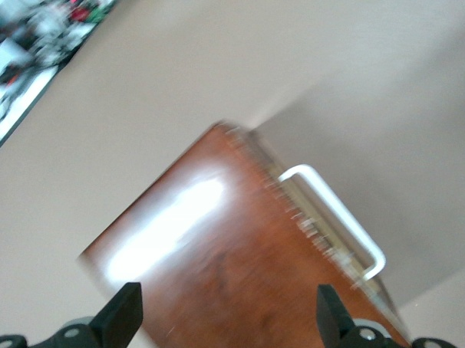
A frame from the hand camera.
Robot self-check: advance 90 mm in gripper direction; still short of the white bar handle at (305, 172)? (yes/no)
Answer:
yes
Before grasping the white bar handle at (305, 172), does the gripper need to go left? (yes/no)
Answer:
no
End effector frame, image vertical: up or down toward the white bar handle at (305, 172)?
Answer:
up
